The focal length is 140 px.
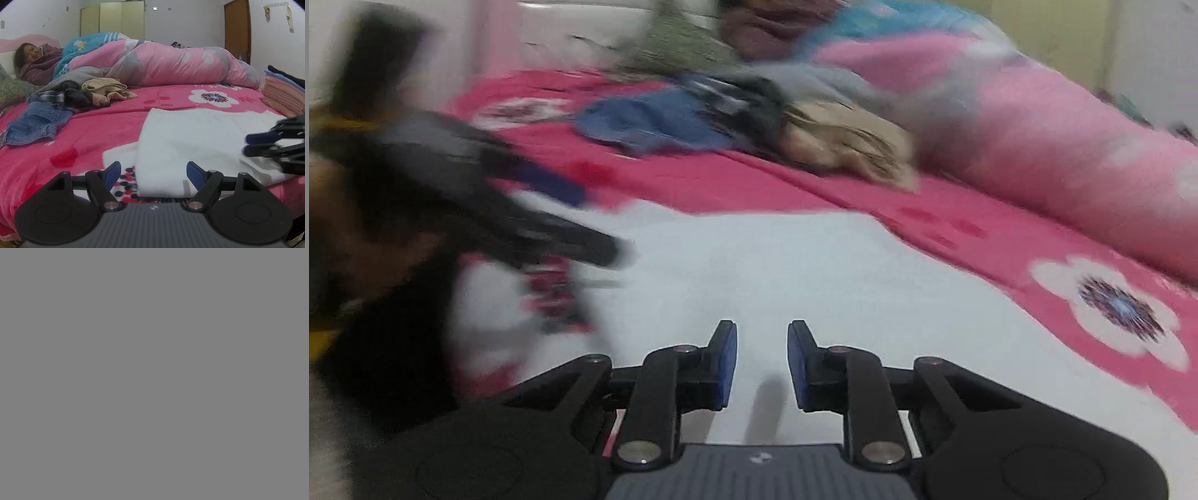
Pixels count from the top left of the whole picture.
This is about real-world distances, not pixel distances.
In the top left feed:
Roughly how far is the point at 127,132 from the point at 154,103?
0.808 feet

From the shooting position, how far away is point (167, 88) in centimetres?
67.5

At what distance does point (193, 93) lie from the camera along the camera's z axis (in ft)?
2.05

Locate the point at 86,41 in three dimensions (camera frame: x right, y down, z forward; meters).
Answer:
(-0.415, -0.553, 0.691)

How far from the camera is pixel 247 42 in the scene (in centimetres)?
154.9

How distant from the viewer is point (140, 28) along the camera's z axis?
1.81 metres

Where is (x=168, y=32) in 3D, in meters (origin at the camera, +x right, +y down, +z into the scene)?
(0.291, -1.812, 2.175)

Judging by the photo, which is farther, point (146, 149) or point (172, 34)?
point (172, 34)

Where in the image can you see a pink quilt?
(171, 65)

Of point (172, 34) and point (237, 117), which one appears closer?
point (237, 117)

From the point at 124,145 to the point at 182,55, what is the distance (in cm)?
66.6

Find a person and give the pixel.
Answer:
[34, 63]

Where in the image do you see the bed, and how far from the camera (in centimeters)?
(91, 133), 29.0 centimeters

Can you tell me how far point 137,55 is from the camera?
24.69 inches

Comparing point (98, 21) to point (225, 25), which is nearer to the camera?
point (98, 21)

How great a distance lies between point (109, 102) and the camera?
490 mm

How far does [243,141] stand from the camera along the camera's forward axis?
23.9 cm

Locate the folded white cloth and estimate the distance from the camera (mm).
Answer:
(190, 145), 229 mm

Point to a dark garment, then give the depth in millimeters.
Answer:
(76, 95), 411 millimeters

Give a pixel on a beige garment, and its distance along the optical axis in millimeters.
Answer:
[106, 89], 508 millimeters

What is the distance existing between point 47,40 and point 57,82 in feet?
3.88

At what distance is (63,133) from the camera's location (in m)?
0.29

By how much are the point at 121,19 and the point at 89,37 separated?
4.845 feet
